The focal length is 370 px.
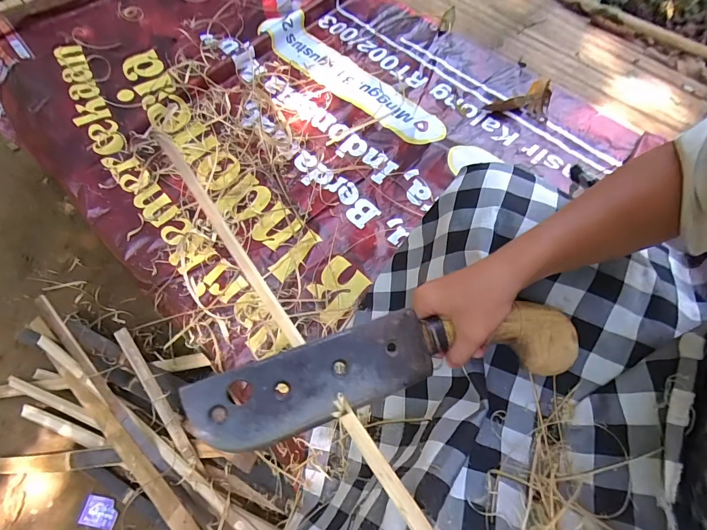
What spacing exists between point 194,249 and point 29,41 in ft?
2.210

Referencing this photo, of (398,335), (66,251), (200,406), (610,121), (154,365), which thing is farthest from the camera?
(66,251)

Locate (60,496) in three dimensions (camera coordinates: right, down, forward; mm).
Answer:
(-676, 534, 854)

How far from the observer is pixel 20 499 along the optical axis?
0.850m

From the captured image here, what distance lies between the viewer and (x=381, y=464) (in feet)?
1.015

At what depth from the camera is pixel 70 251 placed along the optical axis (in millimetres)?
1130

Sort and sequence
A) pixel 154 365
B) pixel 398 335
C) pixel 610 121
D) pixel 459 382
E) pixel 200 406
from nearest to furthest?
pixel 200 406
pixel 398 335
pixel 459 382
pixel 610 121
pixel 154 365

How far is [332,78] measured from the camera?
0.799 meters

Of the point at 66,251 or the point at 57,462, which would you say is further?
the point at 66,251

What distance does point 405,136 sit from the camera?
728 millimetres

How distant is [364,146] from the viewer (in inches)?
28.50

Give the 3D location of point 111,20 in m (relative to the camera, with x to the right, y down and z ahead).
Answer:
(-0.587, -0.592, 0.899)

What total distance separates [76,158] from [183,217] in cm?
27.7

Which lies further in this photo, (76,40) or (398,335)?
(76,40)

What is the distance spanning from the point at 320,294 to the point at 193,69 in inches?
22.68

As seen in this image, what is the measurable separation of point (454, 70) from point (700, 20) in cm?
161.0

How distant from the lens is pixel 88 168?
0.715 metres

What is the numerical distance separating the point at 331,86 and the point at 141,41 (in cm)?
48.4

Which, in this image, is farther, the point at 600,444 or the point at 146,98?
the point at 146,98

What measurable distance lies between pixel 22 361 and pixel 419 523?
1.120m

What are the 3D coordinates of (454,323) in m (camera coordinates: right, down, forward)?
(0.094, 0.054, 0.344)

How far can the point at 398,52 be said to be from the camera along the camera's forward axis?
0.860m

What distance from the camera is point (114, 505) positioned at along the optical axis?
850 mm
